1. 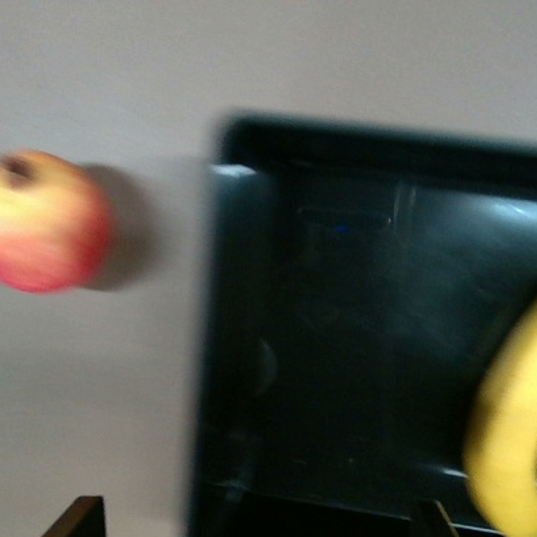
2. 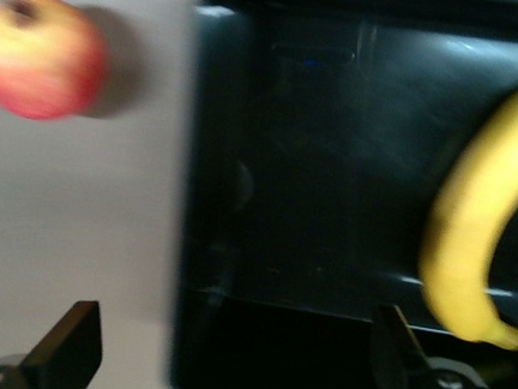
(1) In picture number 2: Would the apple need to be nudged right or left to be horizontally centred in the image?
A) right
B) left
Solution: A)
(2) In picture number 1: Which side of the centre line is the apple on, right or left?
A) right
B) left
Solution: B)
